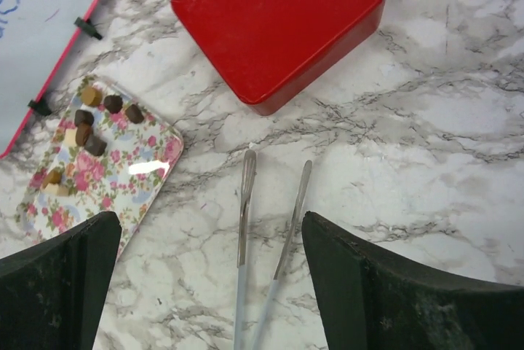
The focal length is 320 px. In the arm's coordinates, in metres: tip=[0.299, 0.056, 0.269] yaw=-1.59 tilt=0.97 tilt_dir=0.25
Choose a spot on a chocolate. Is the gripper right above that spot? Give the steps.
Chocolate: pixel (84, 117)
Going straight down, the gripper lands at: (292, 200)
Offset right in the image ~ -0.312 m
Offset up in the image ~ 0.128 m
Image right, in the arm's axes = (cos(yaw), sin(yaw)) = (cos(-1.59), sin(-1.59)) = (-0.019, -1.000)
Image up, in the arm's axes = (-sin(yaw), cos(yaw)) = (1.000, -0.019)
Move = offset right * image right + offset up * image up = -0.312 * (-0.019, -1.000) + 0.128 * (1.000, -0.019) = (0.134, 0.310) m
New position = tip + move = (0.299, 0.056) + (0.134, 0.310) = (0.433, 0.366) m
Distance to move = sqrt(0.134**2 + 0.310**2) = 0.338 m
Lined up (within 0.02 m)? 0.338 >= 0.02, so no
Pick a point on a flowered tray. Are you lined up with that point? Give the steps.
Flowered tray: pixel (115, 181)
Going straight down, the gripper lands at: (292, 200)
Offset right in the image ~ -0.266 m
Offset up in the image ~ 0.027 m
Image right, in the arm's axes = (cos(yaw), sin(yaw)) = (cos(-1.59), sin(-1.59)) = (-0.019, -1.000)
Image up, in the arm's axes = (-sin(yaw), cos(yaw)) = (1.000, -0.019)
Move = offset right * image right + offset up * image up = -0.266 * (-0.019, -1.000) + 0.027 * (1.000, -0.019) = (0.032, 0.265) m
New position = tip + move = (0.299, 0.056) + (0.032, 0.265) = (0.331, 0.321) m
Distance to move = sqrt(0.032**2 + 0.265**2) = 0.267 m
Lined up (within 0.02 m)? 0.267 >= 0.02, so no
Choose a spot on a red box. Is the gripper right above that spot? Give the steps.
Red box: pixel (274, 41)
Going straight down, the gripper lands at: (292, 200)
Offset right in the image ~ -0.006 m
Offset up in the image ~ 0.172 m
Image right, in the arm's axes = (cos(yaw), sin(yaw)) = (cos(-1.59), sin(-1.59)) = (-0.019, -1.000)
Image up, in the arm's axes = (-sin(yaw), cos(yaw)) = (1.000, -0.019)
Move = offset right * image right + offset up * image up = -0.006 * (-0.019, -1.000) + 0.172 * (1.000, -0.019) = (0.172, 0.003) m
New position = tip + move = (0.299, 0.056) + (0.172, 0.003) = (0.471, 0.059) m
Distance to move = sqrt(0.172**2 + 0.003**2) = 0.172 m
Lined up (within 0.02 m)? 0.172 >= 0.02, so no
